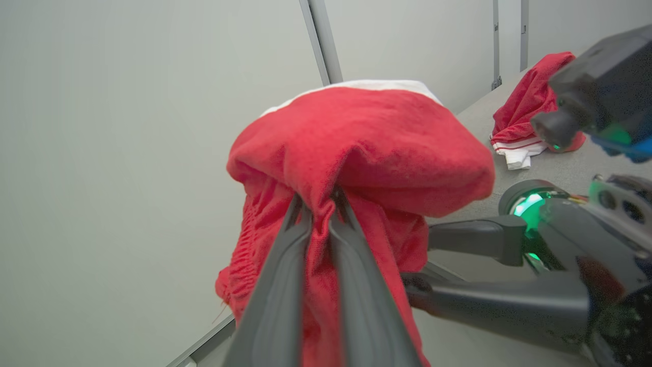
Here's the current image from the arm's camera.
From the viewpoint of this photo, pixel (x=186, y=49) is 0.510 m away.
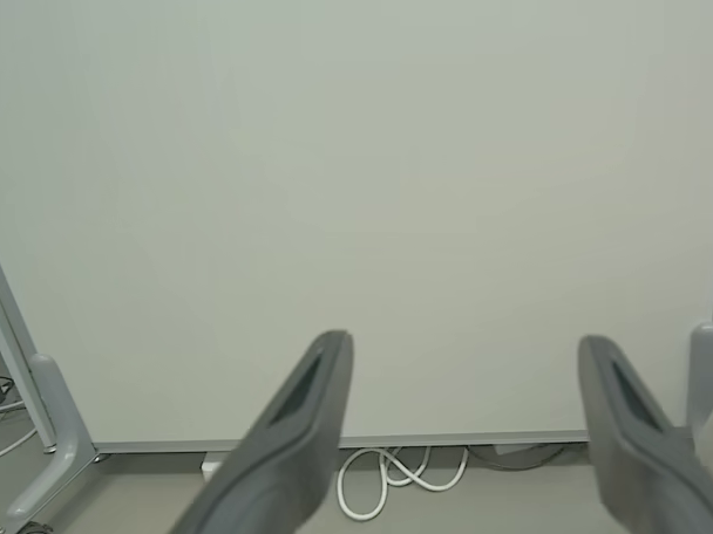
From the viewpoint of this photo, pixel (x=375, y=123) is 0.695 m away.
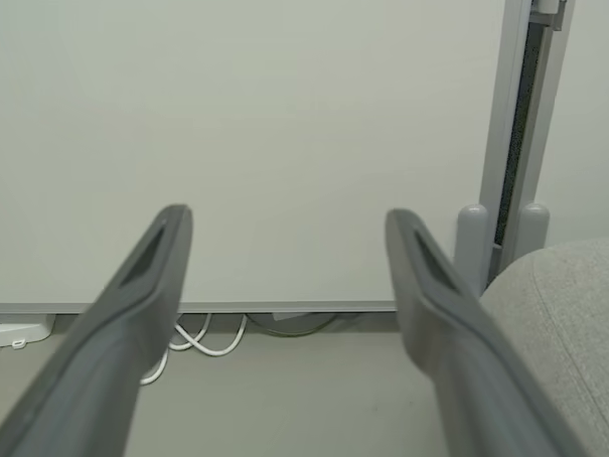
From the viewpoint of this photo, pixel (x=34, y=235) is 0.723 m away.
